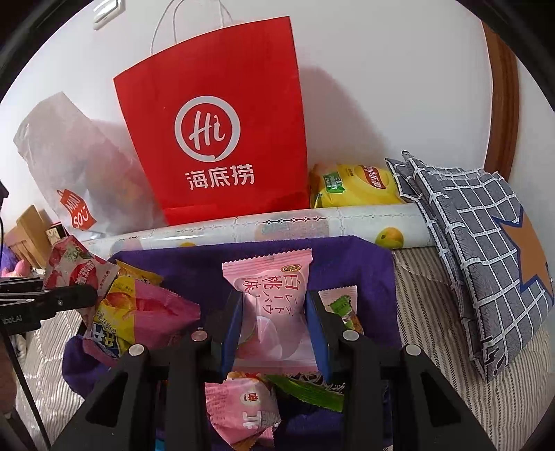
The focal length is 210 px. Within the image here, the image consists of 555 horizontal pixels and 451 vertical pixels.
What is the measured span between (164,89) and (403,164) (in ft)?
1.21

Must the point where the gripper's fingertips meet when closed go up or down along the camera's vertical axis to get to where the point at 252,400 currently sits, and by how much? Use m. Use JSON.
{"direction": "down", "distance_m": 0.057}

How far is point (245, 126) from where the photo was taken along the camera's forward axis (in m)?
0.21

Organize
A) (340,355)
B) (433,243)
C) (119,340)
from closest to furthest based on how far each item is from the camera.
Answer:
(340,355) → (119,340) → (433,243)

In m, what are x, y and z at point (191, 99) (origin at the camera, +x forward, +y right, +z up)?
(0.188, -0.092, 0.159)

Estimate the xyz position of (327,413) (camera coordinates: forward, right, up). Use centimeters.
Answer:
(12.2, 4.2, -13.3)

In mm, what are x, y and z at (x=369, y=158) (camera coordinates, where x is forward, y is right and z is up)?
(339, 174, 151)

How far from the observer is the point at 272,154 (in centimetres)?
23.0

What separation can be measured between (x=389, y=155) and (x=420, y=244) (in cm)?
19.2

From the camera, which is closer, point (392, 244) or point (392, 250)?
point (392, 244)

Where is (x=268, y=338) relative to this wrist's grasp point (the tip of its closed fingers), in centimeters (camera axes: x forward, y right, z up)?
(-2.6, -0.4, -1.4)

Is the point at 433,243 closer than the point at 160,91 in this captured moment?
No

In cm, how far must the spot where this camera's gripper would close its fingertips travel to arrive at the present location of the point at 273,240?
11.4

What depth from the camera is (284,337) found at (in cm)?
10.4

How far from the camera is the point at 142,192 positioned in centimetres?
30.4

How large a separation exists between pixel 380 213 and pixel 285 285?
0.605 ft

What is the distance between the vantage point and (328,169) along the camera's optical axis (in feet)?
1.04

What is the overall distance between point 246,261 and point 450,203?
232mm

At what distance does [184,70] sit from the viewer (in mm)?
161

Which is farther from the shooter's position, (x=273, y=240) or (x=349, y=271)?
(x=273, y=240)

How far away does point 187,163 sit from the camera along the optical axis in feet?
0.81

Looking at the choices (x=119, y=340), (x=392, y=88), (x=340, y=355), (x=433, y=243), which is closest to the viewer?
(x=340, y=355)

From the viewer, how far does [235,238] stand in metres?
0.24

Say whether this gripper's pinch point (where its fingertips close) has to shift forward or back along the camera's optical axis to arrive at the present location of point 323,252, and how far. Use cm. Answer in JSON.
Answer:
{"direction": "forward", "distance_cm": 9.8}

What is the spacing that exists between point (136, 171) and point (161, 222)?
102mm

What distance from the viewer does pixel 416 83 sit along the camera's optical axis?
0.23 meters

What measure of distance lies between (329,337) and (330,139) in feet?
1.10
